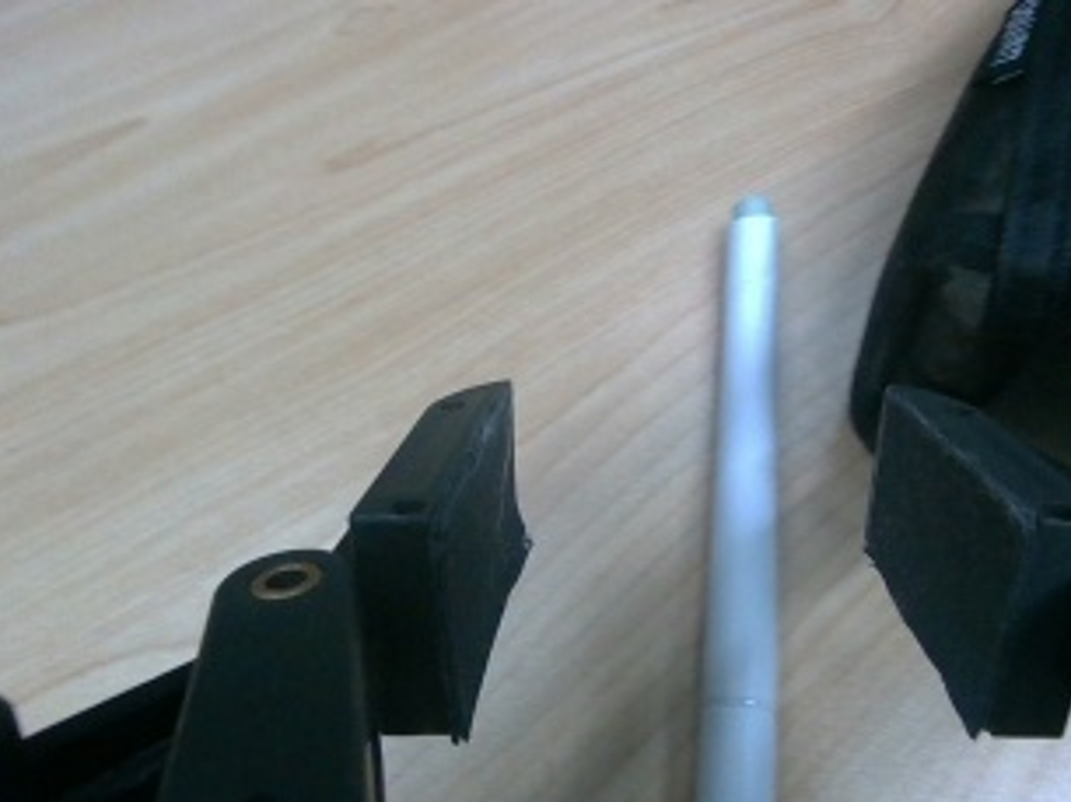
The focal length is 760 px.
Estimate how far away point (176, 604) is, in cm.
15.0
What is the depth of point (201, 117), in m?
0.222
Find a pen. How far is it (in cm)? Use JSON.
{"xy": [736, 726], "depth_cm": 12.9}
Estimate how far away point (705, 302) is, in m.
0.183
